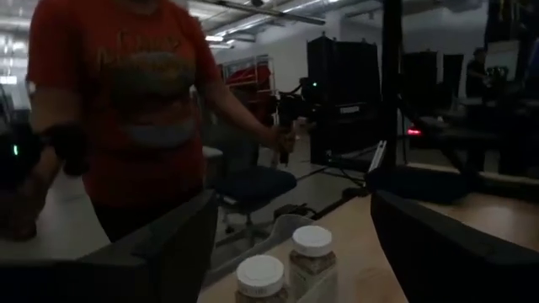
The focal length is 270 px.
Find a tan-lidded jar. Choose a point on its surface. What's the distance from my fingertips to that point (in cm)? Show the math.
Where the fingertips would meet: pixel (298, 199), depth ~ 10.9 cm
Tan-lidded jar: pixel (313, 257), depth ~ 29.6 cm
Ahead = object depth - fingertip depth = 29.6 - 10.9 = 18.7 cm
Right of the fingertips ~ 3.5 cm
Down from the fingertips ~ 9.6 cm
Straight-line distance = sqrt(ahead**2 + right**2 + down**2) = sqrt(18.7**2 + 3.5**2 + 9.6**2) = 21.3 cm
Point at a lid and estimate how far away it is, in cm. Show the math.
Position in the image: (261, 270)
Edges: (237, 276), (283, 276)
Size in the image = 283 - 237 = 46 px
True size ~ 4.3 cm
Distance from the camera = focal length * true size / size in the image = 270 * 4.3 / 46 = 25.2 cm
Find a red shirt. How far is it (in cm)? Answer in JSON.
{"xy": [113, 54], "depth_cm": 61.8}
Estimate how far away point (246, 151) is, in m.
2.098
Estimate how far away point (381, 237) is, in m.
0.098
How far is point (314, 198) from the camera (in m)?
2.814
